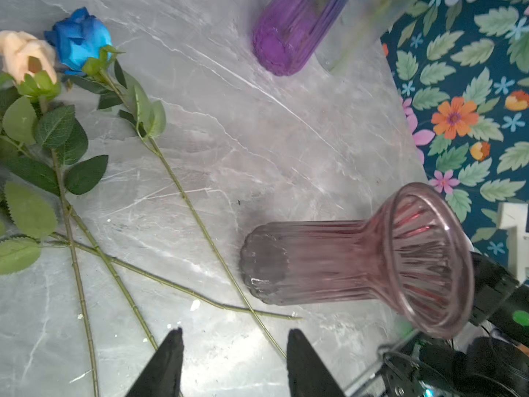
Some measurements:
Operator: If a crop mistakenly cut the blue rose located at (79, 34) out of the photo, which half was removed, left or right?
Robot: left
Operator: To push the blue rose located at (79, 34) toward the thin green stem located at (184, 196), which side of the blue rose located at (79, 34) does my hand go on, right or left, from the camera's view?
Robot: left
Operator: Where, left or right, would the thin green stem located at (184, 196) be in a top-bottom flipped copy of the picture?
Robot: left
